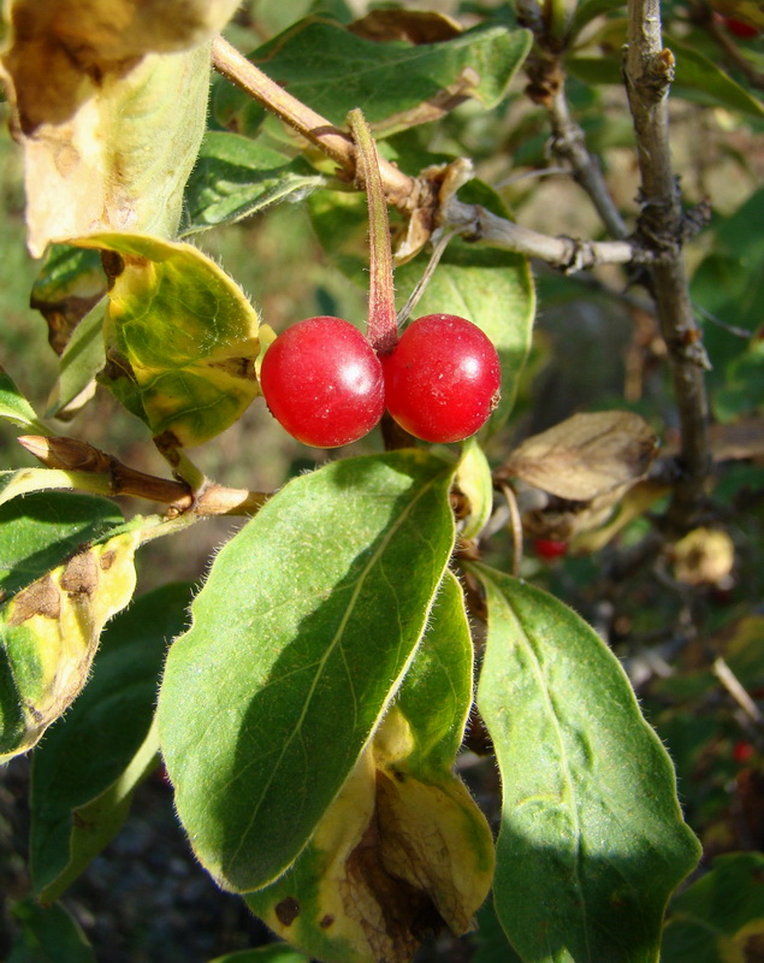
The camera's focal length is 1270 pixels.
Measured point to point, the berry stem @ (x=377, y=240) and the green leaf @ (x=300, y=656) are 28 mm apart.
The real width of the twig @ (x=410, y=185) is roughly 2 mm.
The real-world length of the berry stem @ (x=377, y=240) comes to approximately 16 mm.
